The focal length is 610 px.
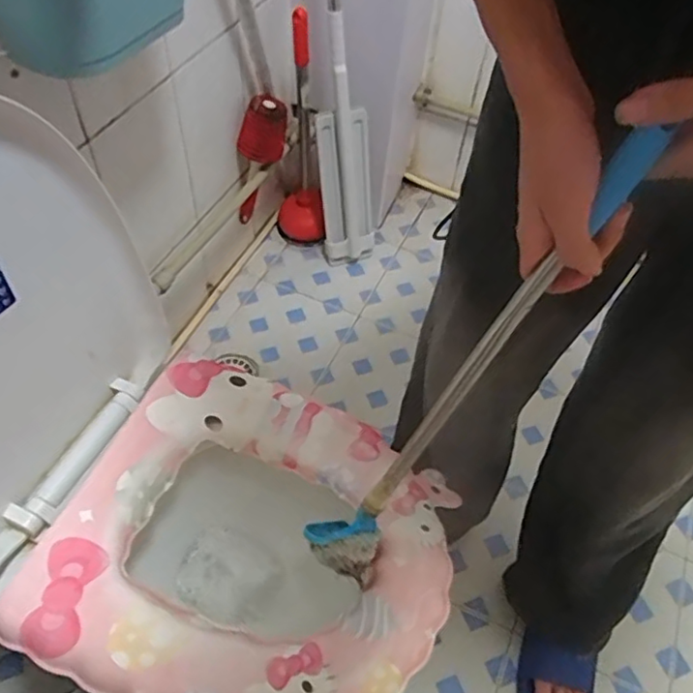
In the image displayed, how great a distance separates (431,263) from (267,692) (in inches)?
44.54

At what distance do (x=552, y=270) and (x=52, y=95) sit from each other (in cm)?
69.8

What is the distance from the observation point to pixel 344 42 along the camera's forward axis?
1.20 meters

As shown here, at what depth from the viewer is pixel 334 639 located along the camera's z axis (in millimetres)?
586

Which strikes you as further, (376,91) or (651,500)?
(376,91)

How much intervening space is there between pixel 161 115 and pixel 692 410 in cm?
89.3

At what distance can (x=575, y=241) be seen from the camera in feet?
1.24

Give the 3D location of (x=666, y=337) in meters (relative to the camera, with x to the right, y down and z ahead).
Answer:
(0.312, -0.009, 0.593)

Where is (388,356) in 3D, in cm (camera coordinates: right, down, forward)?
(9.2, 2.3, 133.6)

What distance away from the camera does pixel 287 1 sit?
1276 mm

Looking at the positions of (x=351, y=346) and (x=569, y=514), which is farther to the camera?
(x=351, y=346)

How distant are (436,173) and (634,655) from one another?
124.1 cm

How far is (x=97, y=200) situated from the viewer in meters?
0.63

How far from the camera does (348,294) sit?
1.46 meters

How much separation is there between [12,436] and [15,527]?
0.10 meters

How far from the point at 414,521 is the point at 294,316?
79.9cm

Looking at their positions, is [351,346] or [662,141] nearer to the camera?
[662,141]

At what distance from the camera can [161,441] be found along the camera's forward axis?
71.5 centimetres

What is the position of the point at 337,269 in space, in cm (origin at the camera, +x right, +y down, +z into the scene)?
(-2.2, -18.7, 150.4)

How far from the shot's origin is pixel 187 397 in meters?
0.75

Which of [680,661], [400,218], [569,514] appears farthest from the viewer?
[400,218]

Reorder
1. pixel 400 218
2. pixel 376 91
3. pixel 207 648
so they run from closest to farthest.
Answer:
pixel 207 648
pixel 376 91
pixel 400 218

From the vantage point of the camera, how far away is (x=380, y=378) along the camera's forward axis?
129.6cm
